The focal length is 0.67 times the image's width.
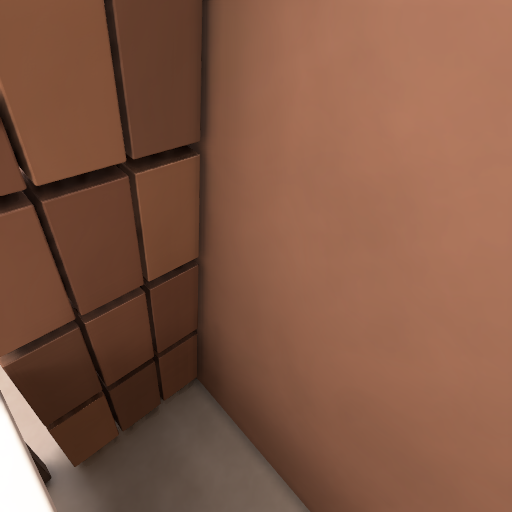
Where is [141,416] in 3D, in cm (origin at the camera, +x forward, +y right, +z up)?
(135.7, -44.5, -62.4)

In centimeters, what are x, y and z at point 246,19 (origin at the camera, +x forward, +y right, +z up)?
(57.5, -1.6, 39.0)

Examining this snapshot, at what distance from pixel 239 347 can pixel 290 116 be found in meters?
0.750

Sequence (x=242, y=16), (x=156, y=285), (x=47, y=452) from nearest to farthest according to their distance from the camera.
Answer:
(x=242, y=16)
(x=156, y=285)
(x=47, y=452)

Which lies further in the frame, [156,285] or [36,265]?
[156,285]

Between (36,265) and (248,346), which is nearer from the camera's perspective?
(36,265)

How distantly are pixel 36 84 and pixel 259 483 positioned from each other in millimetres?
1392

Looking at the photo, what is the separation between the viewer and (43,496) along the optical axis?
60.3cm

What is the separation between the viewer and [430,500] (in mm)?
742

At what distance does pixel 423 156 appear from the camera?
462 mm

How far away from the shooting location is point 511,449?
549 mm

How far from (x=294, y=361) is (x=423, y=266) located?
484 millimetres

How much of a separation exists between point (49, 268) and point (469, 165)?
739mm

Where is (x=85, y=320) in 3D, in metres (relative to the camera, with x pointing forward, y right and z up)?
(0.864, -0.422, -0.160)

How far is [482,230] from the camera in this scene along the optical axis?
447mm

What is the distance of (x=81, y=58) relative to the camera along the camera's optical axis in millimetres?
531

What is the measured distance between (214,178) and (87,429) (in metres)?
0.926

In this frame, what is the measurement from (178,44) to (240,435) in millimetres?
1360

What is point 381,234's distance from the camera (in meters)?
0.558

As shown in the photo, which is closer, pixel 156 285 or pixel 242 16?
pixel 242 16

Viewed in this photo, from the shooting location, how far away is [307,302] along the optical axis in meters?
0.767

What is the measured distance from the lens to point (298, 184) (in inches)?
25.31

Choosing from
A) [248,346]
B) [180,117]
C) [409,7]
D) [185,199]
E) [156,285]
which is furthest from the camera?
[248,346]
